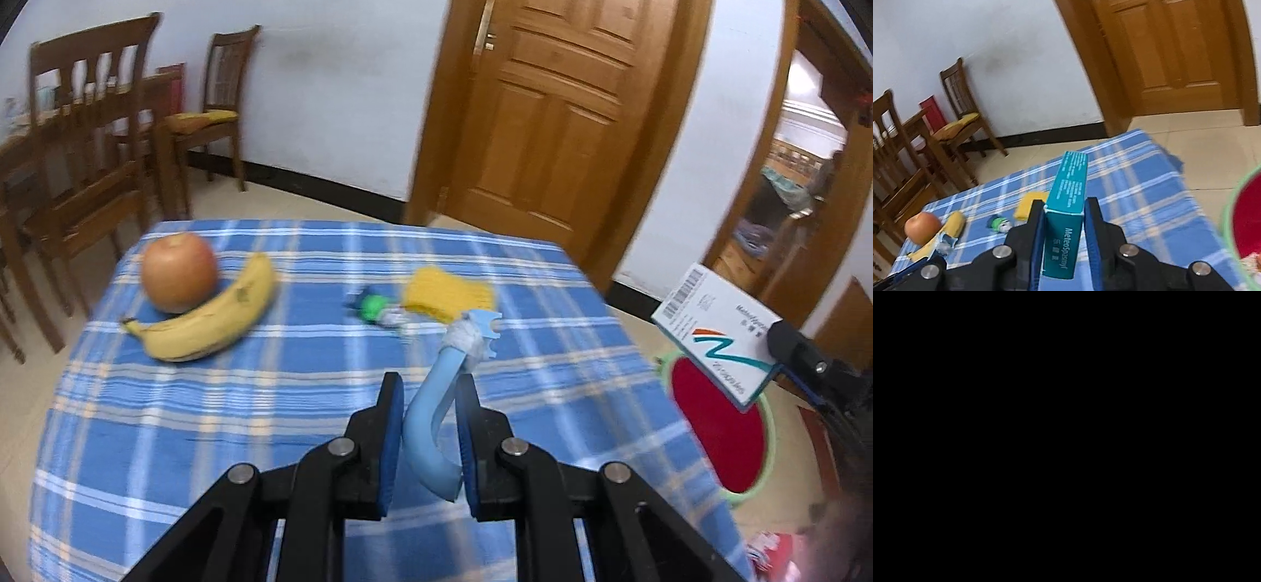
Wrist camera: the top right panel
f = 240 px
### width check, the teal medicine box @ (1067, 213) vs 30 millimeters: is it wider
Nope.

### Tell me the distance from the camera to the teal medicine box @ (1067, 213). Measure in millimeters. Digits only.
113

